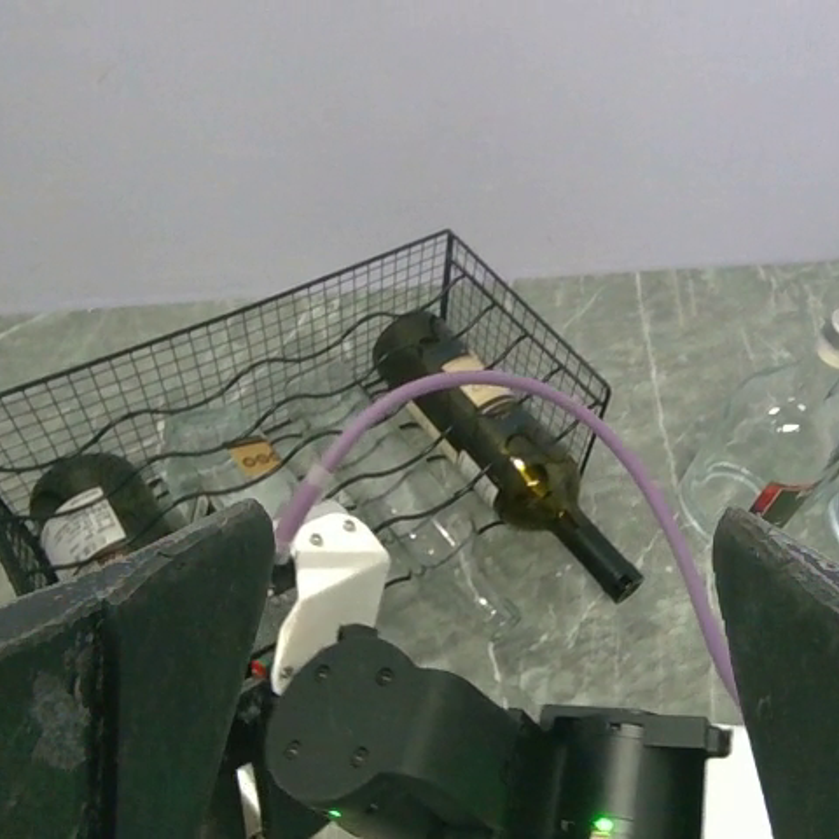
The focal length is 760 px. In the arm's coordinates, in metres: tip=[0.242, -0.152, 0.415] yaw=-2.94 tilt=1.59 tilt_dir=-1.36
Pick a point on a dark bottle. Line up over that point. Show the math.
Dark bottle: at (95, 506)
Where the gripper would land: (433, 720)
Error right in the image ≈ -0.217 m
Error up in the image ≈ 0.187 m
Image right, in the arm's axes = (cos(yaw), sin(yaw)) = (cos(-2.94), sin(-2.94)) = (-0.980, -0.200)
Image up, in the arm's axes = (-sin(yaw), cos(yaw)) = (0.200, -0.980)
Move = error right × image right + error up × image up = -0.217 × (-0.980, -0.200) + 0.187 × (0.200, -0.980) = (0.250, -0.140) m
Target = tip + move = (0.242, -0.152) + (0.250, -0.140) = (0.492, -0.292) m
Length of the move = √(0.250² + (-0.140)²) = 0.287 m
Already lined up (within 0.02 m)? 0.287 ≥ 0.02, so no
